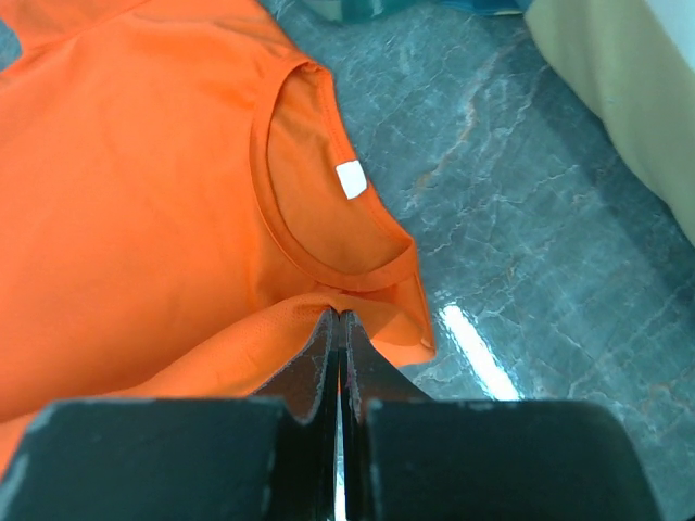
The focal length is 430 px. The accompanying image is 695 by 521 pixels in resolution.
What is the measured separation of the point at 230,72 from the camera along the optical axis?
0.32 meters

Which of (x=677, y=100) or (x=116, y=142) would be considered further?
(x=116, y=142)

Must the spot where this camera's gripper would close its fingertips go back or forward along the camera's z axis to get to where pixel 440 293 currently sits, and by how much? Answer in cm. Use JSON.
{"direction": "forward", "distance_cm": 15.0}

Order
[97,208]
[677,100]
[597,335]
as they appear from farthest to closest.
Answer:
[97,208] → [597,335] → [677,100]

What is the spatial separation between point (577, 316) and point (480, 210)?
0.318 ft

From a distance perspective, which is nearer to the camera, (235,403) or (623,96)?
(235,403)

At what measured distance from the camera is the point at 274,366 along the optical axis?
0.719ft

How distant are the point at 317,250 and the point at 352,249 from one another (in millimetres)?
26

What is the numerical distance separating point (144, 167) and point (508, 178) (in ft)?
0.92

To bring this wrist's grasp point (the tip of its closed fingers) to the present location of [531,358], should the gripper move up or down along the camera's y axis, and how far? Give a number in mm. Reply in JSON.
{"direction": "down", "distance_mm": 45}

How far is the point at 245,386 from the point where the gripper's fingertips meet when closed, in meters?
0.10

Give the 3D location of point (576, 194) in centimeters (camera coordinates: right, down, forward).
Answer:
(16.0, -4.6, 29.2)

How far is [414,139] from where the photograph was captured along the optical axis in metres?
0.31

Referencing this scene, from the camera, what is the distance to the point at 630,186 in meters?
0.29

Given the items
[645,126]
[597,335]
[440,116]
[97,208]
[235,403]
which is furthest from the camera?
[97,208]

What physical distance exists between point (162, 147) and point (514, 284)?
287mm

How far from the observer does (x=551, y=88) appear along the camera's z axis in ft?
0.99

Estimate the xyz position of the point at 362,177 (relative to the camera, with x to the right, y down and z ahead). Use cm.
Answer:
(1.2, -6.1, 30.7)

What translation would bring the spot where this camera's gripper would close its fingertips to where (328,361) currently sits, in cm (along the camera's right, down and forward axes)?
(-0.2, 0.3, -5.0)

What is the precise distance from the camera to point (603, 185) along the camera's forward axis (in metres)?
0.29

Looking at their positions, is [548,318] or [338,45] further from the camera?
[338,45]

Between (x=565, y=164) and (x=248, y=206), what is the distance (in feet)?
0.76

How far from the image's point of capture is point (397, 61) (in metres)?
0.32

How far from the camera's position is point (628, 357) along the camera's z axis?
27.9 centimetres

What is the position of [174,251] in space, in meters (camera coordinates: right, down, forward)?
(-0.132, -0.008, 0.328)

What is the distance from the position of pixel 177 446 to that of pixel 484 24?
0.36 m

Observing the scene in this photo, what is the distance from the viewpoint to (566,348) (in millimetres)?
285
